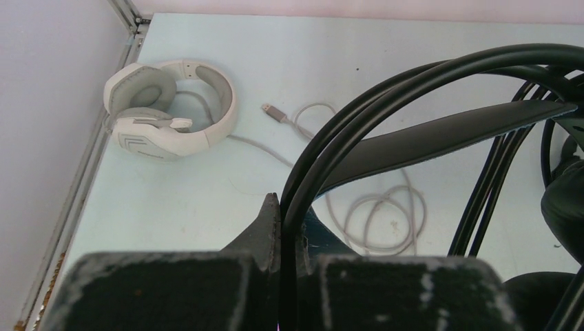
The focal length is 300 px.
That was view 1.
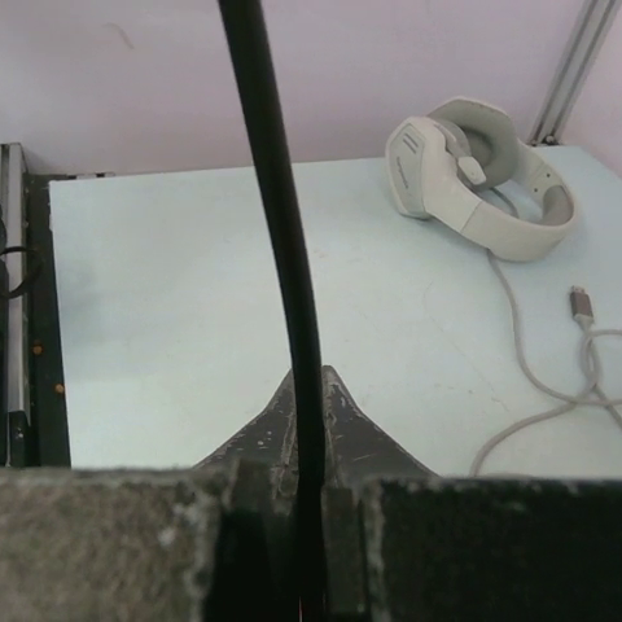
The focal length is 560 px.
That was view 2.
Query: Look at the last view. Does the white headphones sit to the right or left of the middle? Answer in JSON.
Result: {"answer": "right"}
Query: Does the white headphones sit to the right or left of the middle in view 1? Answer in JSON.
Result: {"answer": "left"}
